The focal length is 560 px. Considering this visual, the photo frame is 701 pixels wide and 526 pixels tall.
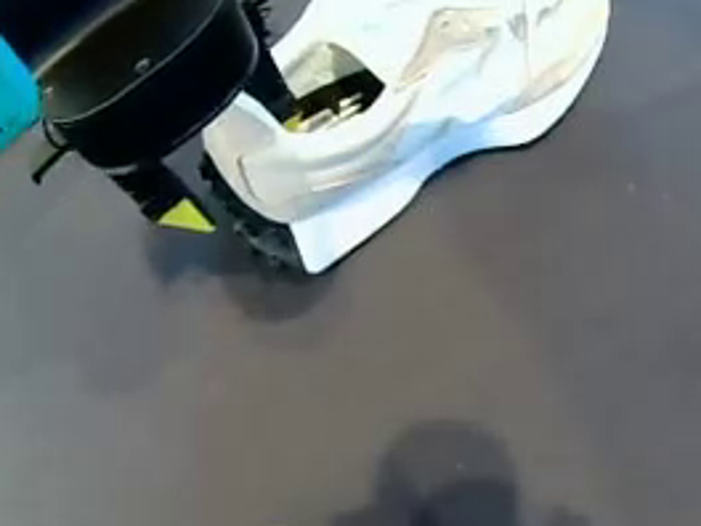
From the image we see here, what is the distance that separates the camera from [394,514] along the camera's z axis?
0.26 metres

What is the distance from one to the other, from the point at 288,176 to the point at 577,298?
0.17 meters

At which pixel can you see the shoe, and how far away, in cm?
(444, 51), 27.0 cm

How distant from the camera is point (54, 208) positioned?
0.40 m

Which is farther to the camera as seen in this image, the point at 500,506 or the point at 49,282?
the point at 49,282

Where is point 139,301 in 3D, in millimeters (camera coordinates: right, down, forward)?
(-136, 21, 342)

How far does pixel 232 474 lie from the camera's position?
28.3 cm

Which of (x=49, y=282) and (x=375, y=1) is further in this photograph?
(x=49, y=282)

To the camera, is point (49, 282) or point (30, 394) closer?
point (30, 394)

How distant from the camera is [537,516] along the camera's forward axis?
0.24m

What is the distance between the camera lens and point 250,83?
263mm

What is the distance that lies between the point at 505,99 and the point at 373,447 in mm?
202

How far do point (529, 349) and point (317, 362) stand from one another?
0.373 feet

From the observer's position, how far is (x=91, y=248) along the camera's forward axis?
0.37m

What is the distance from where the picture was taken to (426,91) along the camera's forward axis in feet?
0.88

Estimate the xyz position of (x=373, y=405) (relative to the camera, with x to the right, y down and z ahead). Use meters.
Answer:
(0.010, 0.073, 0.284)

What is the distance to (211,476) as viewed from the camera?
285 millimetres

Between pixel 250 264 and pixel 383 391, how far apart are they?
113mm
